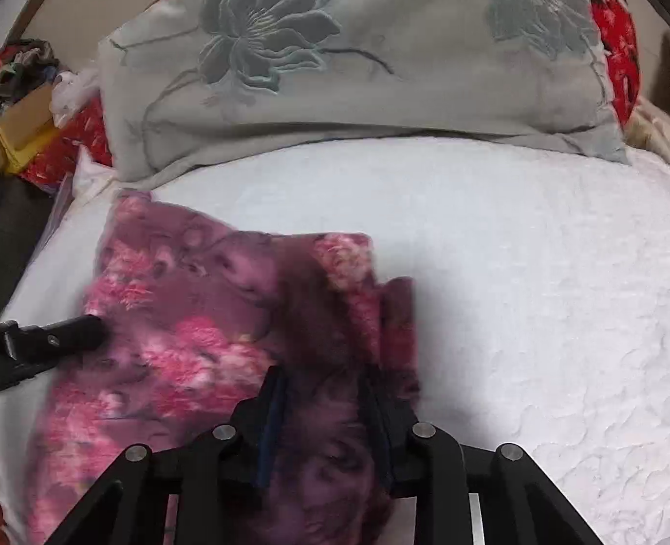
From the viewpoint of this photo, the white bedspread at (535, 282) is 134 millimeters away.
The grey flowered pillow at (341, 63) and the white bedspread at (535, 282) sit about 220 millimeters from each other.
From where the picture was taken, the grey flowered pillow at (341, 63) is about 209 millimeters away.
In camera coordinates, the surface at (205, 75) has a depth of 232 millimeters.
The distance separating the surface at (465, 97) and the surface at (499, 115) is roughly 34 millimeters.
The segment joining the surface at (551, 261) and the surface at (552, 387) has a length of 74 millimeters.
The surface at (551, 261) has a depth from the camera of 138 millimeters.
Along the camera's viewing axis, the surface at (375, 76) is 210 millimeters out.
